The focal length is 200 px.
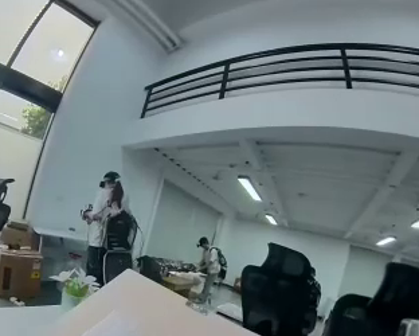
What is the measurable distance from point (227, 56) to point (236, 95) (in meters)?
0.798

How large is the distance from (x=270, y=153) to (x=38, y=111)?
3.291 meters

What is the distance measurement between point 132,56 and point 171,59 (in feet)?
2.341

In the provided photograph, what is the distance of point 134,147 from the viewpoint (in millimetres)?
3169

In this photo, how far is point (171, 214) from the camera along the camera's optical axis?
13.750 feet

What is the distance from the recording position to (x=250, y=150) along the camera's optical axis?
2694 mm

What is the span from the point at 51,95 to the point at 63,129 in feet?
1.917

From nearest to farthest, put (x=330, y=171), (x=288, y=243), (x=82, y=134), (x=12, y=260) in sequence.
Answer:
(x=12, y=260) < (x=82, y=134) < (x=330, y=171) < (x=288, y=243)

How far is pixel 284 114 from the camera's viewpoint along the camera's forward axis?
211.8 centimetres

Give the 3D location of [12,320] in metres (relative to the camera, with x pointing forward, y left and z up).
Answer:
(0.212, 0.417, -0.306)

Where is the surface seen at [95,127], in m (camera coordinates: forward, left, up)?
(2.777, 1.633, 0.700)

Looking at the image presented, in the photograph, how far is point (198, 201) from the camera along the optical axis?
502.0 centimetres

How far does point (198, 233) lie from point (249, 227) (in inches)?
52.53

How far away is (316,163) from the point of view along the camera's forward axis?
114.51 inches

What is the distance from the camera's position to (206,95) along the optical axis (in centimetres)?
290.4

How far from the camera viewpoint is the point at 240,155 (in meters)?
3.243

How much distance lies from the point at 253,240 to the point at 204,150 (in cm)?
290.2

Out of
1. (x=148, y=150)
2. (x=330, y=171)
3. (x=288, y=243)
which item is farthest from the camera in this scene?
(x=288, y=243)

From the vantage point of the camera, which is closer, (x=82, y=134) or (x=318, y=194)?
(x=82, y=134)

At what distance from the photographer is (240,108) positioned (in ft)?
7.755

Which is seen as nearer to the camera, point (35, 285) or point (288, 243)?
point (35, 285)

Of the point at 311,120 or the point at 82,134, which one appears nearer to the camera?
the point at 311,120

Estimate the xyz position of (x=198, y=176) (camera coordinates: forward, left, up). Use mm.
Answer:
(4635, 247, -188)
